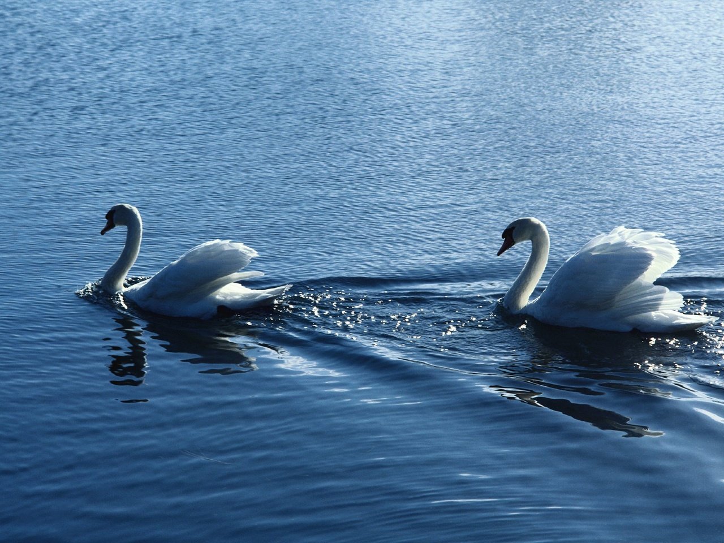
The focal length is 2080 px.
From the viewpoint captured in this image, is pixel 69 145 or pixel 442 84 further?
pixel 442 84

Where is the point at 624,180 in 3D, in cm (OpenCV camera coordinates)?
(378, -132, 3009)

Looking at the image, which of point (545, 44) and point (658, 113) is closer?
point (658, 113)

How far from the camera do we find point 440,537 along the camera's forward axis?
12.8 meters

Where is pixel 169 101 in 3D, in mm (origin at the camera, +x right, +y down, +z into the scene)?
(-3438, -3035, 37219)

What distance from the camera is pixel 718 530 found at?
508 inches

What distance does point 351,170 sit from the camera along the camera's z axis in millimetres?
30219

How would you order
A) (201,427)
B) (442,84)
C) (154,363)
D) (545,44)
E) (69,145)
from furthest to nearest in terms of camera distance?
(545,44)
(442,84)
(69,145)
(154,363)
(201,427)

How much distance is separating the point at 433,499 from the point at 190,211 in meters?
13.4

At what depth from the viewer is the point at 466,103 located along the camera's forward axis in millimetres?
38031

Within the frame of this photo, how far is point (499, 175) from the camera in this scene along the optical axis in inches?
1189

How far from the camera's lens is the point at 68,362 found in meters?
18.4

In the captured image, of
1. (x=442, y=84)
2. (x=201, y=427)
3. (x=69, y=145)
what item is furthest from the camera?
(x=442, y=84)

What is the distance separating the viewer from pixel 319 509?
13328 mm

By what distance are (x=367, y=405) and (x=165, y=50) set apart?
1151 inches

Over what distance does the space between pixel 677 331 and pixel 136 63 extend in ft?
80.6

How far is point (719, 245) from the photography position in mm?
24312

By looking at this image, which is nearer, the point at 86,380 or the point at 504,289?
the point at 86,380

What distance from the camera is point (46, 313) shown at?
2064 cm

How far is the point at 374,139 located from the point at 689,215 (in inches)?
309

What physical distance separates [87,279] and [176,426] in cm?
707

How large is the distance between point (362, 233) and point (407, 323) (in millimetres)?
5001

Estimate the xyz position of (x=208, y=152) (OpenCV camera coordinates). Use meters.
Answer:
(-2.34, -1.81, 31.72)
